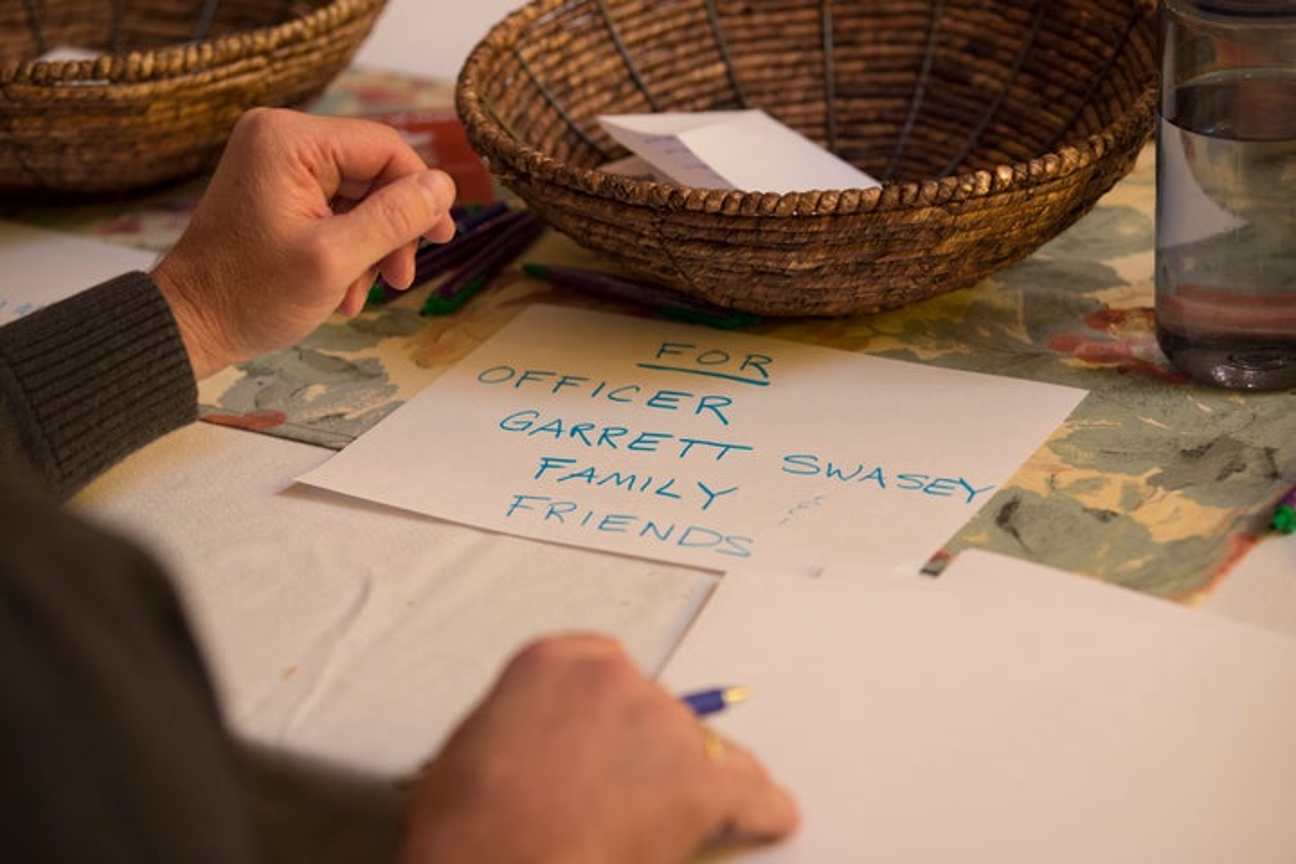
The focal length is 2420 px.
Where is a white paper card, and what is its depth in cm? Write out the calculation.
Position in the image: (697, 441)
Edges: (308, 474), (1032, 447)
Size in pixels = sqrt((1032 - 308)^2 + (474 - 447)^2) = 725 px
Real size: about 30.5 cm
Distance = focal length * real size / size in pixels = 2420 * 30.5 / 725 = 101.8 cm
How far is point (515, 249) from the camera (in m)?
1.208
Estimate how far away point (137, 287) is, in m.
1.035
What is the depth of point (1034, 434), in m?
1.004
